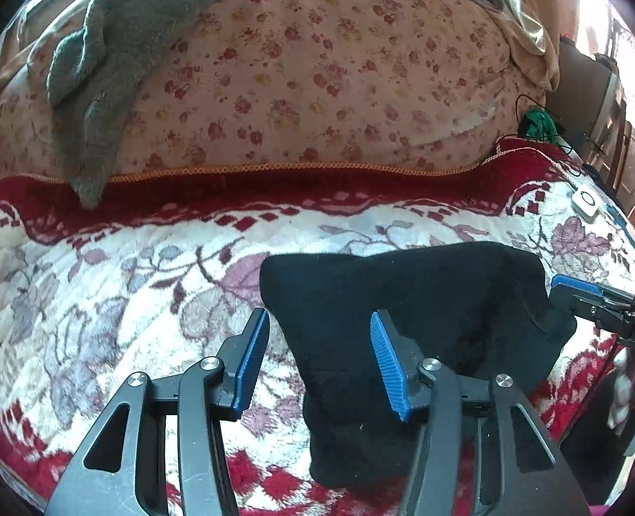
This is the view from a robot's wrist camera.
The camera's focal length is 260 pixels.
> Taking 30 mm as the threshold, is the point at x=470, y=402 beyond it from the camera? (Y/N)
Y
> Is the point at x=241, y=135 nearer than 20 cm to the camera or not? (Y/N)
N
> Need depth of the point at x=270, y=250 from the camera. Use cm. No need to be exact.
27 cm
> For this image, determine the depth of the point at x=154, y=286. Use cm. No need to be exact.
22 cm
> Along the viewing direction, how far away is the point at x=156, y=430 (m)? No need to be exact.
0.06 m
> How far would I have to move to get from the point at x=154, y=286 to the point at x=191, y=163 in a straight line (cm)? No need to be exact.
23 cm
